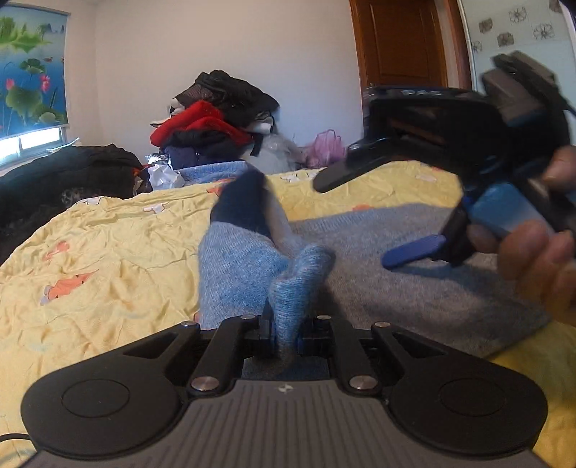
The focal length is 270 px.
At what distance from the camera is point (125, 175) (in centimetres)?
76.5

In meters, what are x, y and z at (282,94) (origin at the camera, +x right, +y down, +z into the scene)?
(-0.024, -1.266, 2.122)

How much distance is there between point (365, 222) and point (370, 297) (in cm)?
14.3

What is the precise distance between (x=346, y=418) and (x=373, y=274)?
207 mm

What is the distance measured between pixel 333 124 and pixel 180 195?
1966 mm

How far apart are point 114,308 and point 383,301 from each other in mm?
251

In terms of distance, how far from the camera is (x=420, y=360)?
0.211ft

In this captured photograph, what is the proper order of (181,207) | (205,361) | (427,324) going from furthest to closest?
(181,207), (427,324), (205,361)

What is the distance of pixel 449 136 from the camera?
12.5 centimetres

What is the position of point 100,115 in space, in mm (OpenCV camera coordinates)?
(-1978, -1330, 2171)

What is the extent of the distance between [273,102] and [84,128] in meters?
1.929

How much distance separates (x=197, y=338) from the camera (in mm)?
87

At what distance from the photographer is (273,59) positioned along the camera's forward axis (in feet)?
6.529

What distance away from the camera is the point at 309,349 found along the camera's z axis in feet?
0.315

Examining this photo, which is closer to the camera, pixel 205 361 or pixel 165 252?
pixel 205 361

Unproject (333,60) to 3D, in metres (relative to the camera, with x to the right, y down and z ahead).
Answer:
(0.429, -1.571, 1.970)

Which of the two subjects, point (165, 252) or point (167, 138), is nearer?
point (165, 252)

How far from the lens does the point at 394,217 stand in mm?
331

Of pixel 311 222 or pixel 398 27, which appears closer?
pixel 311 222

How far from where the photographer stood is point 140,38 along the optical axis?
185.3cm

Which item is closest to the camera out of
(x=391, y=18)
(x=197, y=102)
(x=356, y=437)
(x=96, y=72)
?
(x=356, y=437)

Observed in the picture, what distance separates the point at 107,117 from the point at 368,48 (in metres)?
2.672

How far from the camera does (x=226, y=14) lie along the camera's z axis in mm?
1794
